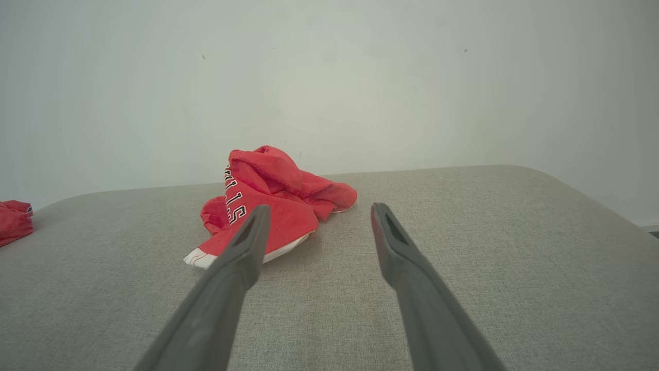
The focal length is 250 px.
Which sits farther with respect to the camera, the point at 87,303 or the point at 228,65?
the point at 228,65

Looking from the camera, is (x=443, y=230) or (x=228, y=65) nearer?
(x=443, y=230)

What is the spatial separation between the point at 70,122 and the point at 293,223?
832 millimetres

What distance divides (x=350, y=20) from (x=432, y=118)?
0.28 m

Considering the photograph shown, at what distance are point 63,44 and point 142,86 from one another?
0.712 ft

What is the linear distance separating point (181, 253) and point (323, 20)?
0.52m

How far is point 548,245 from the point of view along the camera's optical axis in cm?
26.0

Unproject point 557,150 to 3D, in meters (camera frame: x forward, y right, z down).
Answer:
(0.589, 0.545, -0.137)

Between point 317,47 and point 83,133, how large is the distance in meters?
0.68

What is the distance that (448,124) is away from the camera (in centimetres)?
58.7

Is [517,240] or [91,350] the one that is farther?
[517,240]

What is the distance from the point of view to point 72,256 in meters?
0.31

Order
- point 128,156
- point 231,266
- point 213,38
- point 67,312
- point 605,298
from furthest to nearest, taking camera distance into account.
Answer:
point 128,156 → point 213,38 → point 67,312 → point 605,298 → point 231,266

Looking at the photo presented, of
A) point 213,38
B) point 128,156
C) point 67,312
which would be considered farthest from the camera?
point 128,156

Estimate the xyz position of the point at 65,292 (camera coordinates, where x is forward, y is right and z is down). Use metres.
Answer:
(0.257, -0.292, 0.094)

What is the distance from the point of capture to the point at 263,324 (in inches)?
8.31

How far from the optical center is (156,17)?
524 mm

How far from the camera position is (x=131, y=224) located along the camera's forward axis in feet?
1.20

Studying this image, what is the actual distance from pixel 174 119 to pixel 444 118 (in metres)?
0.66

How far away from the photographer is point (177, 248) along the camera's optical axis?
304mm

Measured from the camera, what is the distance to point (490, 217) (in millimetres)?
310

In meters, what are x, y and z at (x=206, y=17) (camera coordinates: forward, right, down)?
(0.521, -0.271, -0.406)

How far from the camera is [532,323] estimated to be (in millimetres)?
190
